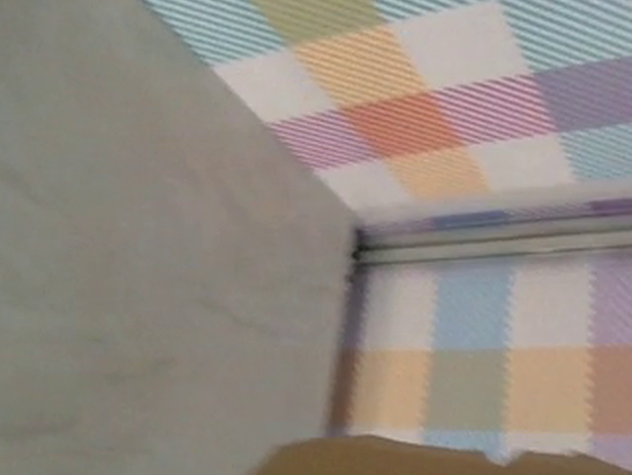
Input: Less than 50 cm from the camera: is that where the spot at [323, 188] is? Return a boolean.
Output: false
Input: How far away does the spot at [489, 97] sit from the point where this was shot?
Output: 64.5 cm
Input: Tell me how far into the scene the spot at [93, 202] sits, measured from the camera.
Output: 54.2 cm
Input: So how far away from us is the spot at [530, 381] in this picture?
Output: 77.8 cm
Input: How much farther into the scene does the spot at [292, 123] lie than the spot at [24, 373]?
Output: 24.1 cm
